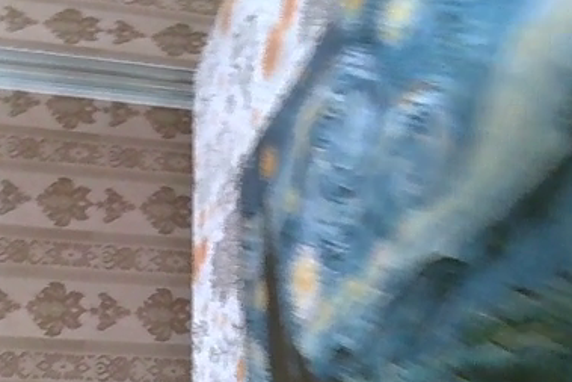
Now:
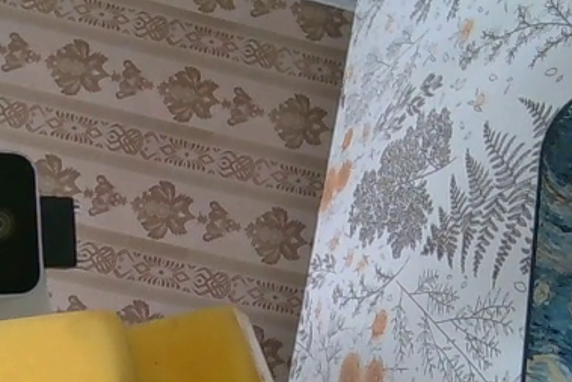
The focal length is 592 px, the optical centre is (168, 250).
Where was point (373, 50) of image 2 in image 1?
[208, 141]
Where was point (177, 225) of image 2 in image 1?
[71, 320]
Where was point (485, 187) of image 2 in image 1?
hidden
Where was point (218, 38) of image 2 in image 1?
[84, 149]
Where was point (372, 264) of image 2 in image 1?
[229, 320]
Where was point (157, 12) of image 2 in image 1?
[26, 135]
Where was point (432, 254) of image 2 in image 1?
hidden
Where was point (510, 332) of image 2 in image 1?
hidden
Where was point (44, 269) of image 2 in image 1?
moved
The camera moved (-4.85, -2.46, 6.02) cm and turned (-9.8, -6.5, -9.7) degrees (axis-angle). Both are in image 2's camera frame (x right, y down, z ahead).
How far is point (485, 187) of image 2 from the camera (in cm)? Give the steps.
Match in image 1: hidden, so can't triangulate
Estimated depth ≈ 32.9 cm
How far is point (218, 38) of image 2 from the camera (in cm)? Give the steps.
Match in image 1: (84, 149)
Lens distortion: small
Without the rotation = (84, 149) rotated by (9.8, 6.5, 9.7) degrees = (177, 35)
Shift in x = 177 - 218 = -41 px
Pixels from centre = 177 - 168 = 9 px
Depth = (focal length × move right - pixels from centre × move ahead) / shift = (592 × (-4.85) - 9 × 6.02) / (-41) = (-2871.2 - 54.18) / (-41) = -2925.38 / (-41) = 71.4 cm
